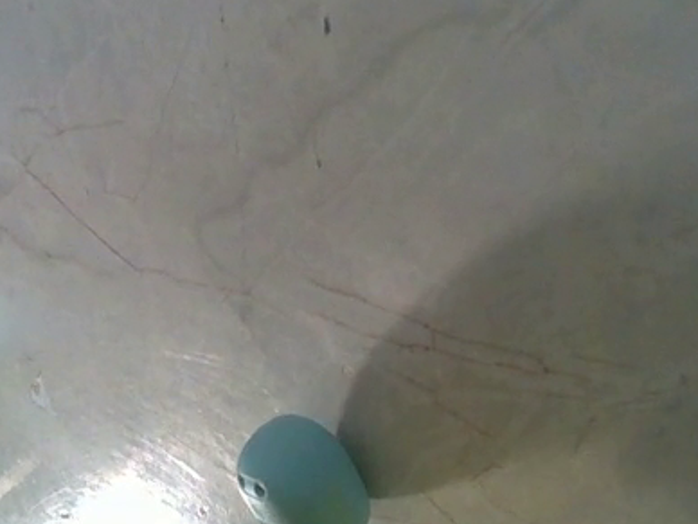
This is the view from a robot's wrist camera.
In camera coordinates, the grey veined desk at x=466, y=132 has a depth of 7 cm.
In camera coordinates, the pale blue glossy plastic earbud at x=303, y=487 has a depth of 9 cm.
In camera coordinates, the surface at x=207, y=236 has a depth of 10 cm.
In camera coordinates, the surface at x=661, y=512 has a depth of 8 cm.
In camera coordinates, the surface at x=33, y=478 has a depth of 16 cm.
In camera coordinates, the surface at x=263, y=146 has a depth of 9 cm.
